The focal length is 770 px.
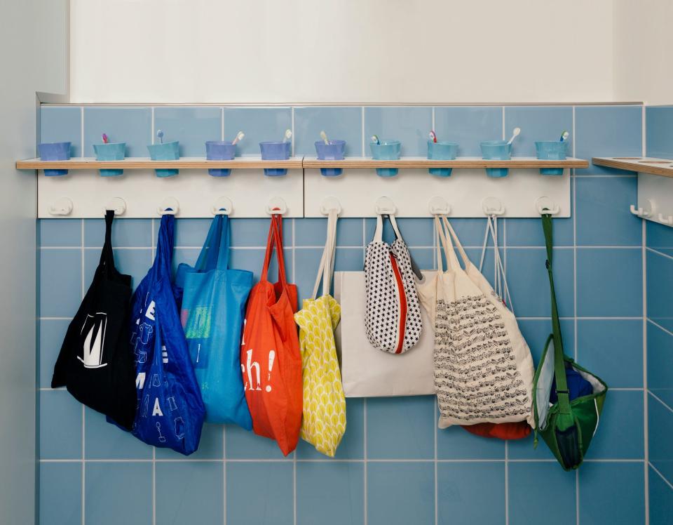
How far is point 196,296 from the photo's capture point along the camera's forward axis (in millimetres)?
1817

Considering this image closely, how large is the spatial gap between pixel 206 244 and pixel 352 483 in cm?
70

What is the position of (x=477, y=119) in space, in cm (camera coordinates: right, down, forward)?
(35, -35, 188)

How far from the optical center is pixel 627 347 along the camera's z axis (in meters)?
1.90

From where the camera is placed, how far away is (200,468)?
1.92 metres

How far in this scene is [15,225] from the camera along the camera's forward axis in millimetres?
1774

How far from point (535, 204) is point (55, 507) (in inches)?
55.6

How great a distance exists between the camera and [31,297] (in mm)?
1862

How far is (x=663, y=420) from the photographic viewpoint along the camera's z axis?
5.90ft

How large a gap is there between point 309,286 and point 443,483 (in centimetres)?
60

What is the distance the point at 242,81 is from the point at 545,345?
1.00 metres

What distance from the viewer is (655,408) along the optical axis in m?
1.85

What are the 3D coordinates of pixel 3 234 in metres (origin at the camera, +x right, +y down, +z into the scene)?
(-0.74, -0.06, 1.72)

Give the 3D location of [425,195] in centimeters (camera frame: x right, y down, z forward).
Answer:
(22, -16, 187)

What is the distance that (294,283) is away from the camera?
6.24ft

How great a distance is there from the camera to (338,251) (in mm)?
1890

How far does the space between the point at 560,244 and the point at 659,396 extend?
1.39ft

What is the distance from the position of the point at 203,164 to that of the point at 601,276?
1002mm
